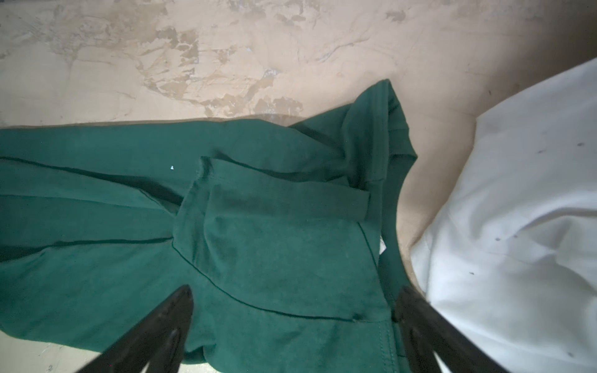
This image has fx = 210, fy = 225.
Input: What's the camera's distance to pixel x=257, y=169, in cm?
Output: 22.6
Input: Is pixel x=441, y=290 nearer the camera than pixel x=238, y=97, or is it the reverse?
Output: pixel x=441, y=290
Input: What is the direct line distance between pixel x=238, y=97 and pixel x=394, y=346, in cm?
Output: 28.9
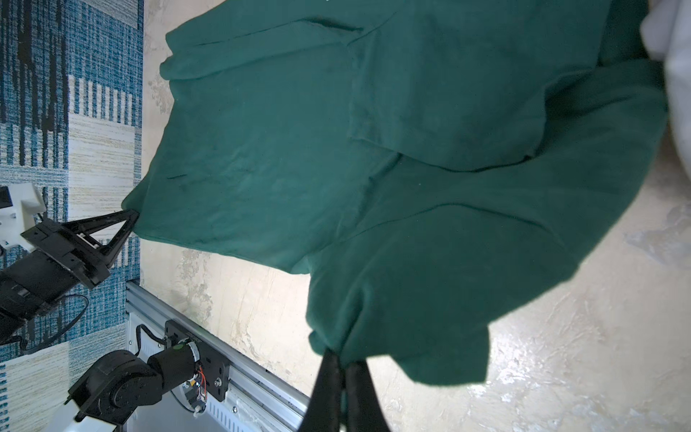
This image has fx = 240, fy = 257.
Input: What's the camera's distance to pixel x=519, y=31, in cm?
Output: 18.9
Input: Is pixel x=136, y=108 nearer the camera than pixel x=274, y=339, or is it the reverse?
Output: pixel x=274, y=339
Input: What is the direct line distance between pixel x=274, y=339 and pixel x=525, y=366, in cm?
Output: 29.5
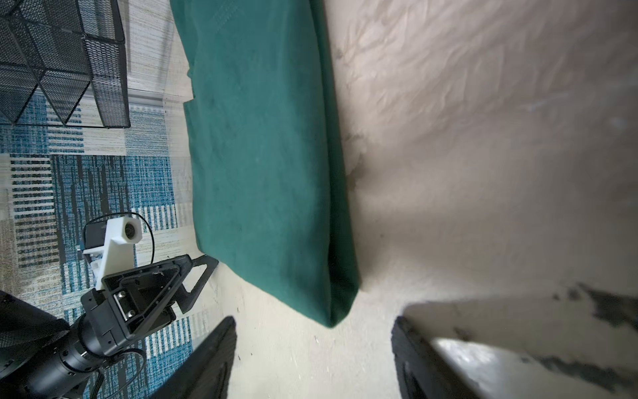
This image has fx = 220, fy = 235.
Input: What's the camera's distance to pixel x=275, y=292, in cm?
Output: 13.7
Input: Is pixel x=119, y=199 nearer the camera than pixel x=245, y=372, or is it the reverse?
Output: pixel x=245, y=372
Input: What is the direct line distance between pixel x=275, y=292 and pixel x=119, y=199, in cm?
Output: 71.1
